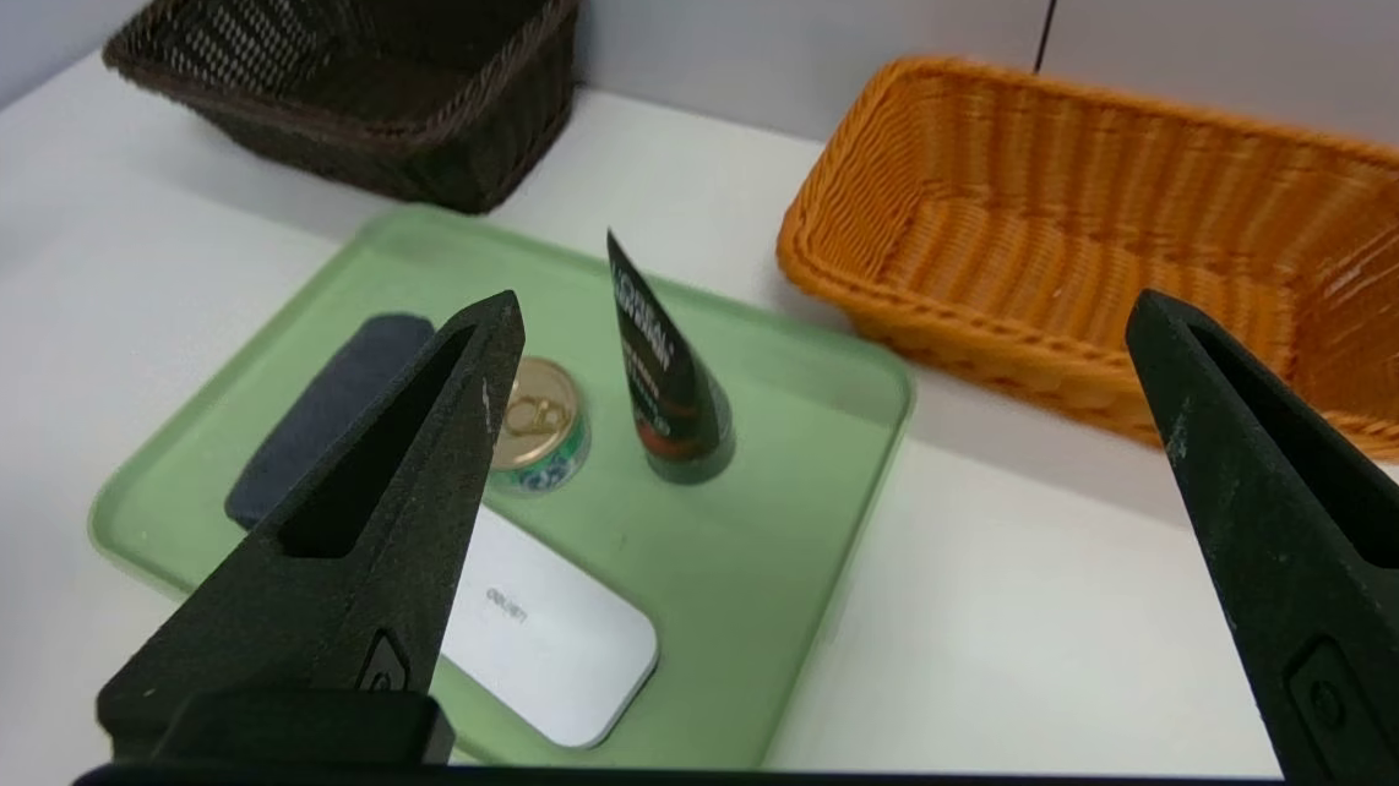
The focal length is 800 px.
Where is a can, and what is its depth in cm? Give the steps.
Pixel: (543, 438)
Endpoints: (529, 492), (564, 368)
Span in pixels = √((564 - 529)² + (492 - 368)²) = 129 px
Real span ≈ 6.4 cm
Depth = focal length · real span / span in pixels = 800 · 6.4 / 129 = 39.7 cm
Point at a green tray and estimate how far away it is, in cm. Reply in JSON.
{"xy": [723, 551], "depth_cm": 38.5}
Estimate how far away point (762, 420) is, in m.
0.428
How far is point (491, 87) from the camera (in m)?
0.459
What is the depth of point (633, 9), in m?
0.553
